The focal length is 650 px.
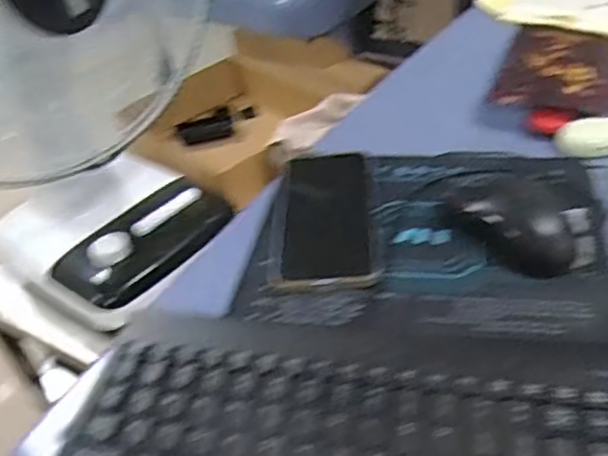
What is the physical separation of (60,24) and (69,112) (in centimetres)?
22.1

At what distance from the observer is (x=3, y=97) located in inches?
31.99

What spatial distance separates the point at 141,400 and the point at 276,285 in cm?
12.6

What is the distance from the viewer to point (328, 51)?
52.89 inches

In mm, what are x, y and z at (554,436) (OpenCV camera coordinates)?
(124, 104, 318)

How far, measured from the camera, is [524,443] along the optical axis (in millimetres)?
318

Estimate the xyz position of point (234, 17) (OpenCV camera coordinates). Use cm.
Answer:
(-15.3, -46.3, 143.0)

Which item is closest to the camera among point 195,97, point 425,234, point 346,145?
point 425,234

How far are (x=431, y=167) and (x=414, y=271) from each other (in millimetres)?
129

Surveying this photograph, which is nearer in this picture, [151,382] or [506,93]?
[151,382]

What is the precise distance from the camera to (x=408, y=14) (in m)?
2.258

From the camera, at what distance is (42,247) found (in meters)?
0.921

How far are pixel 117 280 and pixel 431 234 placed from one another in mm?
495

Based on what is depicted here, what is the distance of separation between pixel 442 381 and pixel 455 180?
0.697 ft

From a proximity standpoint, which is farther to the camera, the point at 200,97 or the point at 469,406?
the point at 200,97

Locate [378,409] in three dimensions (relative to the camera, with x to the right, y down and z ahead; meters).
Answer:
(0.040, 0.097, 0.346)

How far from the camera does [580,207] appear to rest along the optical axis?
47.0 centimetres

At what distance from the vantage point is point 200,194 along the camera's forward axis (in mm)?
921

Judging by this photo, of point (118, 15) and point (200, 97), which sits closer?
point (118, 15)

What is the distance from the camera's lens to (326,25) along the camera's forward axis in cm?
144.5

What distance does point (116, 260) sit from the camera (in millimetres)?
852

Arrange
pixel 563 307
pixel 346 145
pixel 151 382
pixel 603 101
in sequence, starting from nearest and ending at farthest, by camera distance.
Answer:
pixel 151 382, pixel 563 307, pixel 603 101, pixel 346 145

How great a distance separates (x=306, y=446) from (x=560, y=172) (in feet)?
1.043
